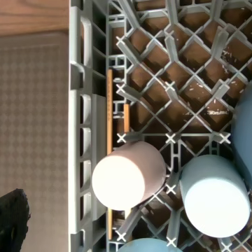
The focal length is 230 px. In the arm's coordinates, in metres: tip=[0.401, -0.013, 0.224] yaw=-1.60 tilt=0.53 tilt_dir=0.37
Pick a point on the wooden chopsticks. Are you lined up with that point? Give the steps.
Wooden chopsticks: at (108, 111)
Where the gripper would land: (172, 159)
Error right in the image ≈ -0.089 m
Error up in the image ≈ 0.066 m
Image right, in the arm's axes = (cos(yaw), sin(yaw)) = (cos(-1.60), sin(-1.60)) = (-0.029, -1.000)
Image up, in the arm's axes = (-sin(yaw), cos(yaw)) = (1.000, -0.029)
Move = error right * image right + error up * image up = -0.089 * (-0.029, -1.000) + 0.066 * (1.000, -0.029) = (0.069, 0.087) m
New position = tip + move = (0.401, -0.013) + (0.069, 0.087) = (0.470, 0.074) m
Distance to move = sqrt(0.069^2 + 0.087^2) = 0.111 m
Lined up (within 0.02 m)? 0.111 >= 0.02, so no
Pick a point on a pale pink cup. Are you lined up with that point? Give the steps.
Pale pink cup: at (127, 174)
Where the gripper would land: (172, 159)
Error right in the image ≈ -0.039 m
Error up in the image ≈ -0.007 m
Image right, in the arm's axes = (cos(yaw), sin(yaw)) = (cos(-1.60), sin(-1.60)) = (-0.029, -1.000)
Image up, in the arm's axes = (-sin(yaw), cos(yaw)) = (1.000, -0.029)
Move = error right * image right + error up * image up = -0.039 * (-0.029, -1.000) + (-0.007) * (1.000, -0.029) = (-0.006, 0.039) m
New position = tip + move = (0.401, -0.013) + (-0.006, 0.039) = (0.395, 0.026) m
Distance to move = sqrt((-0.006)^2 + 0.039^2) = 0.039 m
Lined up (within 0.02 m)? 0.039 >= 0.02, so no
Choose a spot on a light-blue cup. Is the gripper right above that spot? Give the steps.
Light-blue cup: at (215, 194)
Where the gripper would land: (172, 159)
Error right in the image ≈ 0.044 m
Error up in the image ≈ -0.023 m
Image right, in the arm's axes = (cos(yaw), sin(yaw)) = (cos(-1.60), sin(-1.60)) = (-0.029, -1.000)
Image up, in the arm's axes = (-sin(yaw), cos(yaw)) = (1.000, -0.029)
Move = error right * image right + error up * image up = 0.044 * (-0.029, -1.000) + (-0.023) * (1.000, -0.029) = (-0.024, -0.043) m
New position = tip + move = (0.401, -0.013) + (-0.024, -0.043) = (0.377, -0.056) m
Distance to move = sqrt((-0.024)^2 + (-0.043)^2) = 0.049 m
Lined up (within 0.02 m)? 0.049 >= 0.02, so no
